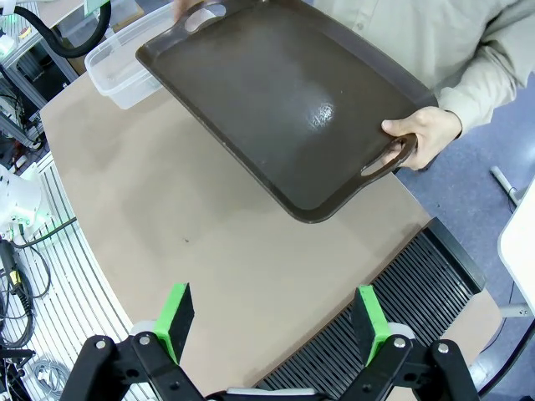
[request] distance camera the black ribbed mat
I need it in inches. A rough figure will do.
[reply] 20 inches
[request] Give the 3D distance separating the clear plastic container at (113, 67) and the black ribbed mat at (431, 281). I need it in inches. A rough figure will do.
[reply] 37 inches
